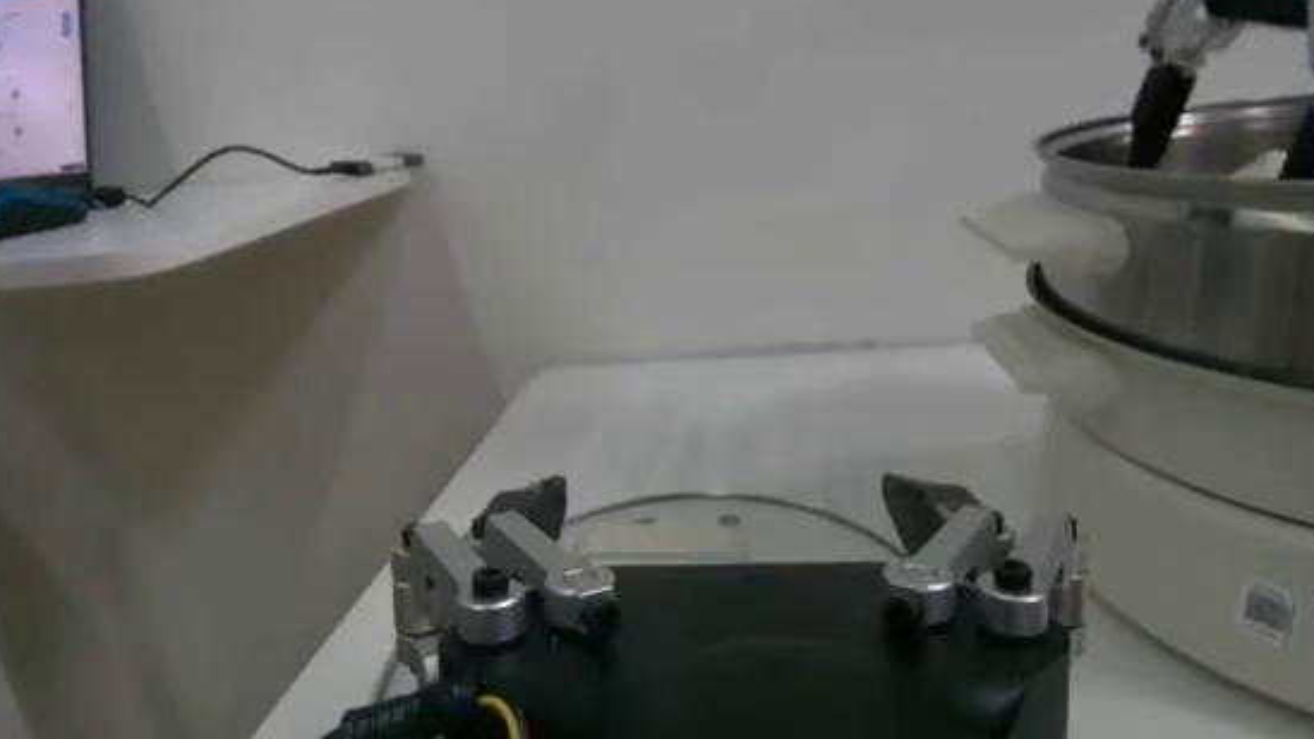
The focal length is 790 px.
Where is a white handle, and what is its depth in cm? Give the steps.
Position in the image: (1039, 231)
Opposite edges: (962, 218), (1128, 243)
Apparent span = √((1128 - 962)² + (243 - 218)²) = 168 px
True span ≈ 7.8 cm
Distance = focal length · true span / apparent span = 790 · 7.8 / 168 = 36.7 cm
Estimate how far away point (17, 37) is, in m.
0.735
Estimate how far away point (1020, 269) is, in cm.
71.0
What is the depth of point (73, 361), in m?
0.862
